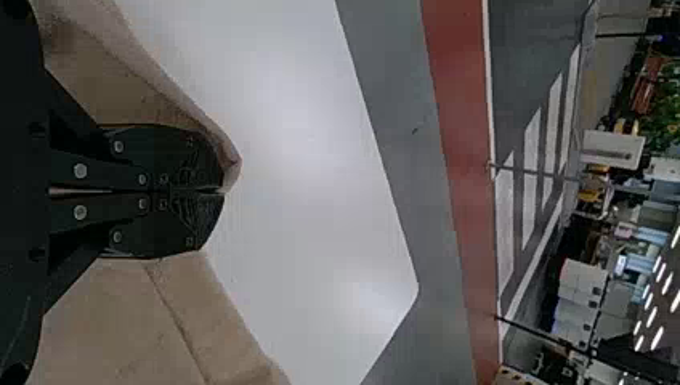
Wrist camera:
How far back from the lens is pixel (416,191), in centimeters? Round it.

Around 242 cm.

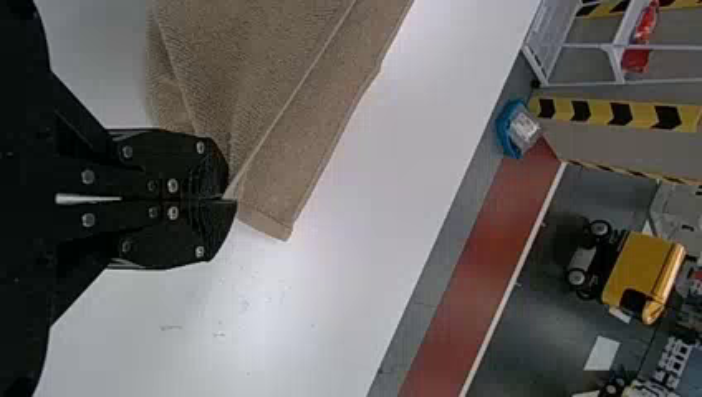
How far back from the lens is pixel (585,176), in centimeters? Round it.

Around 322 cm.

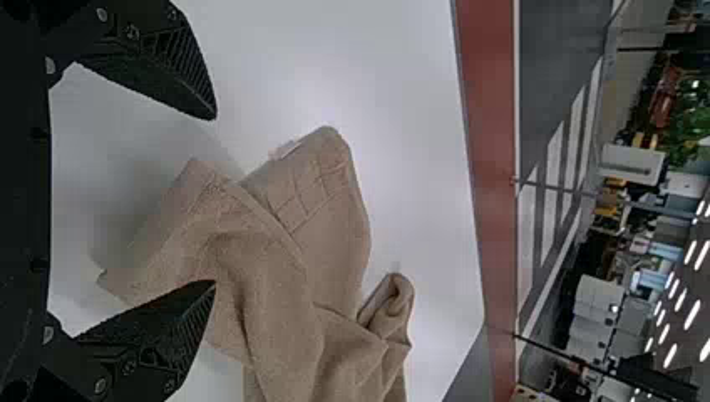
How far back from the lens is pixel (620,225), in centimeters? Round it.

Around 756 cm.

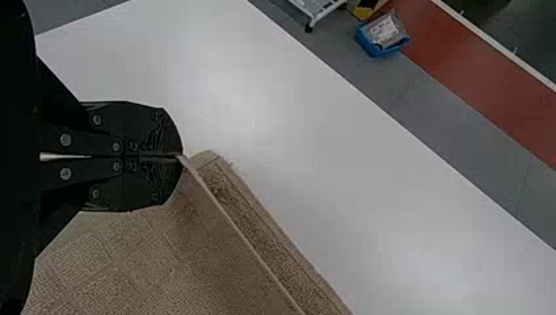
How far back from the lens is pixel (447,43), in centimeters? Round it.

Around 204 cm.

